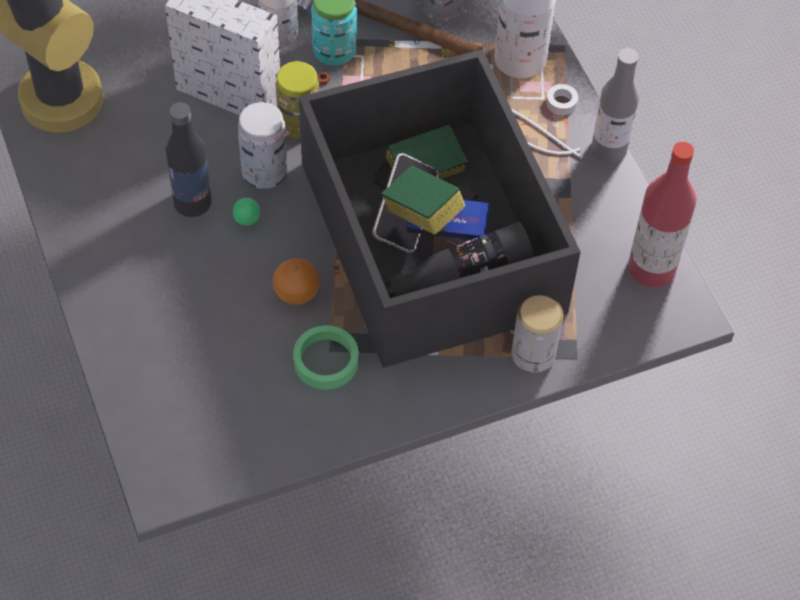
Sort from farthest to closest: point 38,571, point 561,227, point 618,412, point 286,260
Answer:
point 618,412 → point 38,571 → point 286,260 → point 561,227

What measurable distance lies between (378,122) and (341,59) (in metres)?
0.189

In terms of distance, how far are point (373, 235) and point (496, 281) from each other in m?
0.254

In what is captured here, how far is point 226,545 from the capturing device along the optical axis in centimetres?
317.1

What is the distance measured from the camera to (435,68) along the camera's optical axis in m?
2.650

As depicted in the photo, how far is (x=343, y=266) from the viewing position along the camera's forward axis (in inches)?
104.14

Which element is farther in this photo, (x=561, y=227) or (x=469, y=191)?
(x=469, y=191)

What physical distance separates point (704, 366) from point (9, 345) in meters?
1.377

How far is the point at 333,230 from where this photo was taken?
2643 mm

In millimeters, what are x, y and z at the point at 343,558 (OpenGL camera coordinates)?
(-104, -477, -3163)

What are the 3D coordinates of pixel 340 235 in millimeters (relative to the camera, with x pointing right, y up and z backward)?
(-90, 98, -2595)

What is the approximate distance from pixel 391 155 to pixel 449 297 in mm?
347

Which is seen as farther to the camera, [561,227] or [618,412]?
[618,412]

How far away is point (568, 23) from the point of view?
12.684 ft

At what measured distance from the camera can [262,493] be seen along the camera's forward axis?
2450 millimetres

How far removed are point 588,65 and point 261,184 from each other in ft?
4.286

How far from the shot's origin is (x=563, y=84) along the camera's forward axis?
2.831 m

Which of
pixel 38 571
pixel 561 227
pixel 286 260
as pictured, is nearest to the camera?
pixel 561 227

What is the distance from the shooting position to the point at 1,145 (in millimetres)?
3649

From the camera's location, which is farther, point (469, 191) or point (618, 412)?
point (618, 412)

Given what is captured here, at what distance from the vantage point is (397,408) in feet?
8.281

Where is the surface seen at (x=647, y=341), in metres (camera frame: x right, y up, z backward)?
(0.375, -0.063, -2.595)

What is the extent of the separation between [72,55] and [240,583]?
103.7 cm
